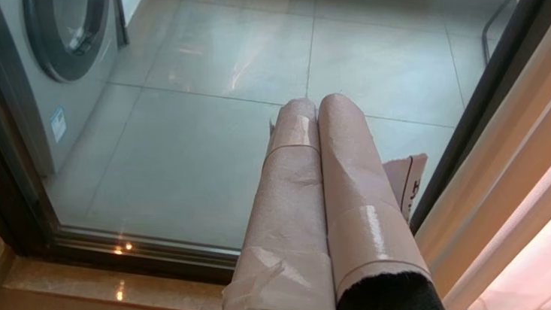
**Of the point at (546, 134) and the point at (190, 259), which lies nearer to the camera?**
the point at (546, 134)

**Compute the depth of the point at (94, 235) in camera coordinates.**
43.8 inches

**Let me know the depth of the point at (56, 272).**
42.5 inches

**What's the range from the camera to the point at (537, 88)?**
18.0 inches

**From the viewpoint of this shot, is the point at (44, 229) under 99 inches away?**
yes

**For this image, is the point at (98, 250) less than 20 inches away from the camera?**
no

